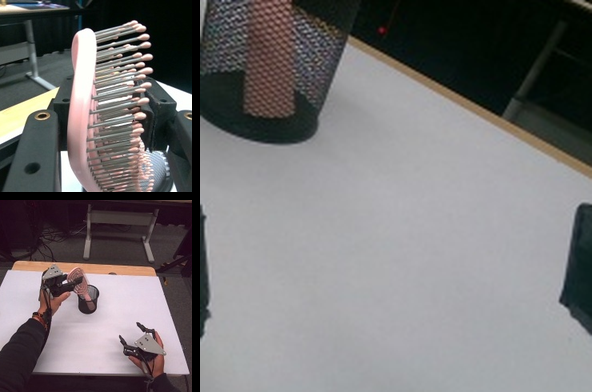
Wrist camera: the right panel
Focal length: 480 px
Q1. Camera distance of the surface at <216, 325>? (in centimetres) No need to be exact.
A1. 16 centimetres

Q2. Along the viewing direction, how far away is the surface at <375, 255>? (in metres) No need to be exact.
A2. 0.23 metres

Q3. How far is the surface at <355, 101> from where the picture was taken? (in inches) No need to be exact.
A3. 15 inches

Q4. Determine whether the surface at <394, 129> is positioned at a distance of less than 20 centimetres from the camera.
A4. no

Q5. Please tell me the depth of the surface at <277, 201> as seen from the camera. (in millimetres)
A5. 233 millimetres

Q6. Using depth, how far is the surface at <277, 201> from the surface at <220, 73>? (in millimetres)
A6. 83 millimetres

